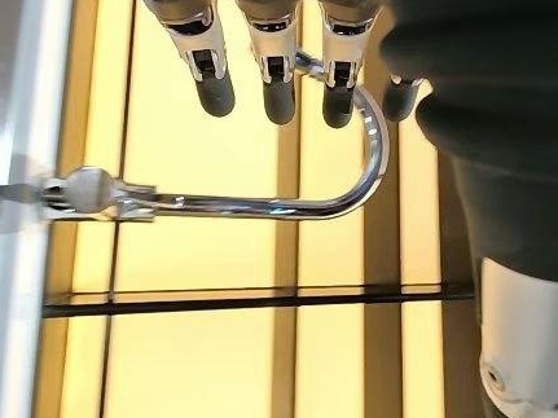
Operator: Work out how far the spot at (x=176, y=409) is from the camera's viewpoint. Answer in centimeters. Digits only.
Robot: 59.0
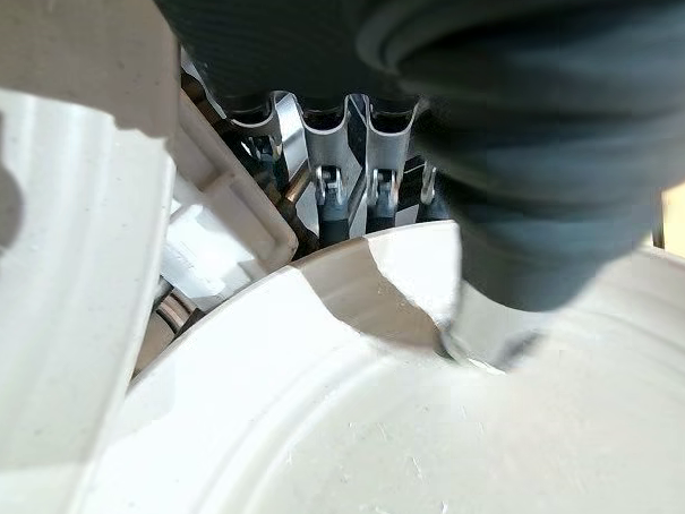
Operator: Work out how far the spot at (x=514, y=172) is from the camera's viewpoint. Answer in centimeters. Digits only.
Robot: 6.3
